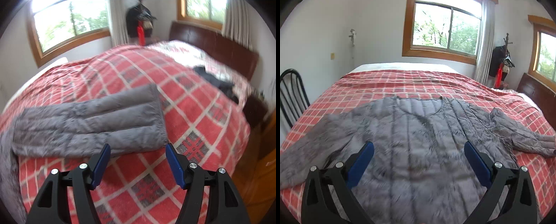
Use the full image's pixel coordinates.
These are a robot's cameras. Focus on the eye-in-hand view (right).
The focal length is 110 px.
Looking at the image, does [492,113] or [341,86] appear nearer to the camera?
[492,113]

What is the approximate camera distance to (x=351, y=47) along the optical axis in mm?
1309

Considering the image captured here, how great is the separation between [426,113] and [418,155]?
150mm

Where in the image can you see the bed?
(400, 81)

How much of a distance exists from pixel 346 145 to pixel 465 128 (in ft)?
0.967

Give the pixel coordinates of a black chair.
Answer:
[289,95]

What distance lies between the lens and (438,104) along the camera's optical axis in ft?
1.224

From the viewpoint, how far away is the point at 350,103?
0.360 metres

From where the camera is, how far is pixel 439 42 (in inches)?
66.17

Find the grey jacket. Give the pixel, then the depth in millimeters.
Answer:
(418, 137), 238 millimeters

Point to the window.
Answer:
(445,27)

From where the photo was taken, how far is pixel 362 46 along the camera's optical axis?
139.5 cm

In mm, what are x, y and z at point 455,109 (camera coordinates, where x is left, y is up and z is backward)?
(-121, 9, -344)

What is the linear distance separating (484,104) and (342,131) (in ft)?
1.763

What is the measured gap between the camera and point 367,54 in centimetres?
149.4

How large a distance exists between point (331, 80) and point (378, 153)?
4.945 ft

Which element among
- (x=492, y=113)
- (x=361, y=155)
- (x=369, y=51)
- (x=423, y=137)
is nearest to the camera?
(x=361, y=155)

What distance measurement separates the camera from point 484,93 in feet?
1.729

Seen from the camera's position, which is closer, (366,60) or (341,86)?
(341,86)

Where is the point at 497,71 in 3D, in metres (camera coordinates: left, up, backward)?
(-1.690, 0.867, -1.754)

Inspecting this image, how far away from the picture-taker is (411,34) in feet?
4.836
